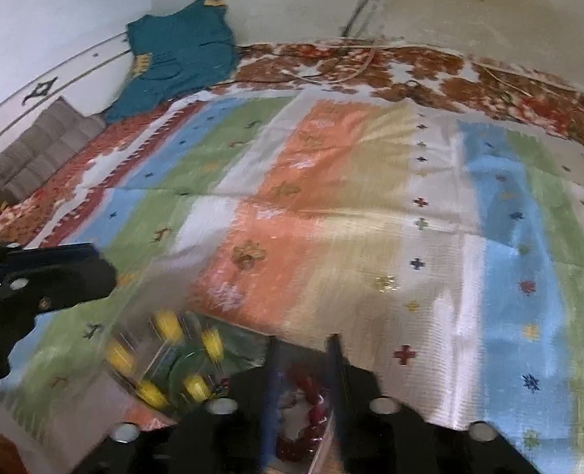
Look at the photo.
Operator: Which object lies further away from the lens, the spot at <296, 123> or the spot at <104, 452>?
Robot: spot at <296, 123>
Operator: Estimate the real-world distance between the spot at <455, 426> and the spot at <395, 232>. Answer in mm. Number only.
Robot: 230
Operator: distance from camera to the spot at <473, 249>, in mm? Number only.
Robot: 327
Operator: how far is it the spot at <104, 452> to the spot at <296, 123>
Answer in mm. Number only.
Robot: 610
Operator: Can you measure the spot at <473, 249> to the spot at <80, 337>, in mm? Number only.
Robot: 471
